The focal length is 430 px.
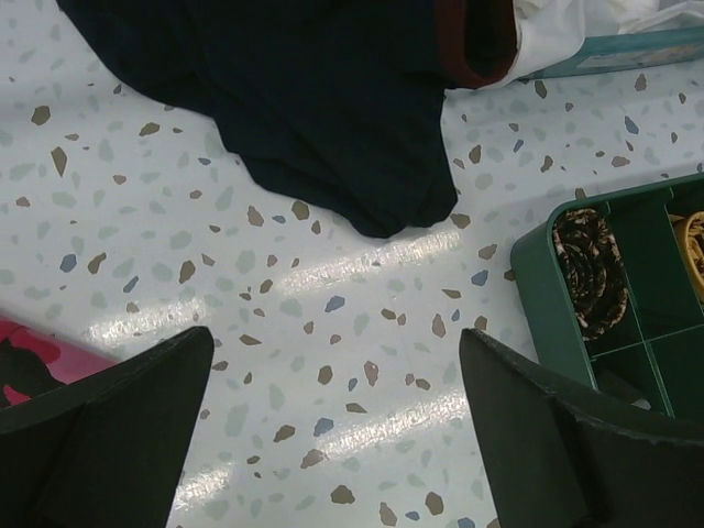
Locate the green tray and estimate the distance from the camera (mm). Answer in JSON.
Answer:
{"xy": [545, 259], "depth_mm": 326}

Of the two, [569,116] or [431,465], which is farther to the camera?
[569,116]

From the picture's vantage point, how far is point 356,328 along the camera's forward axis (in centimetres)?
37.2

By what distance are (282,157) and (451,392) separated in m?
0.245

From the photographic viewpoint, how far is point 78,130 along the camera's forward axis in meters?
0.372

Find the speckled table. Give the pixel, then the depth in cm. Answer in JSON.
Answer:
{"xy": [330, 330], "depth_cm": 36.9}

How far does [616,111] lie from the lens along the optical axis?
17.43 inches

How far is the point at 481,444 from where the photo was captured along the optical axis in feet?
0.412

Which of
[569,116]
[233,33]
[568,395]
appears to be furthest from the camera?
[569,116]

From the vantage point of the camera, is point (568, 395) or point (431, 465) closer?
point (568, 395)

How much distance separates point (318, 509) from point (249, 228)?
0.241 m

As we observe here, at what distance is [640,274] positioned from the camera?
0.389m

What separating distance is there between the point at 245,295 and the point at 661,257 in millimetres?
357

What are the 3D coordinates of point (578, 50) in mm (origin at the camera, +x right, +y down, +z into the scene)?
(178, -177, 345)

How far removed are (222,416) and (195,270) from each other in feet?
0.405

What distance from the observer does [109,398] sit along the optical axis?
8.6 cm

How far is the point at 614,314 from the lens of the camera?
330 millimetres

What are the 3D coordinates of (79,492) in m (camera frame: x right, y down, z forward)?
(-0.051, 0.041, 0.077)

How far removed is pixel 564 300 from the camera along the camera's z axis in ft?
1.022
